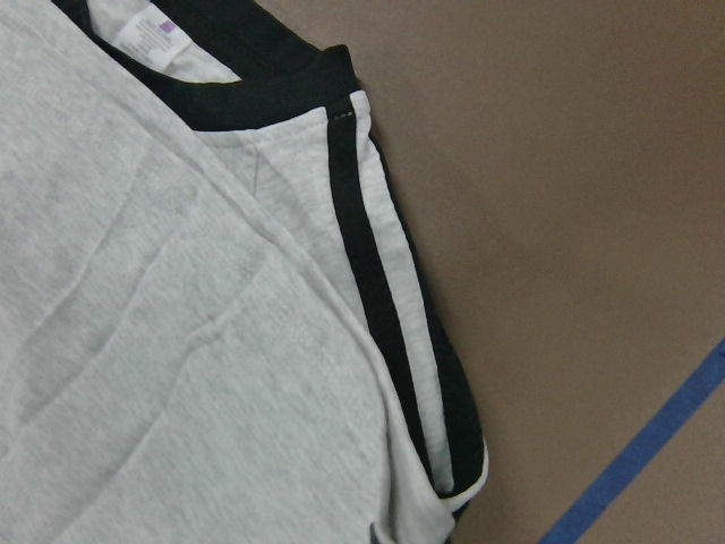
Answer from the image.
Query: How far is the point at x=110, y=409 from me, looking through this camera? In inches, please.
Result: 8.4
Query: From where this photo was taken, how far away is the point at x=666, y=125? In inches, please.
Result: 7.9
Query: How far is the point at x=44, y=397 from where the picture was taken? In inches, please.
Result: 8.6
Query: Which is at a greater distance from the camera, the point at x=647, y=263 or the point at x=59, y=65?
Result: point at x=59, y=65
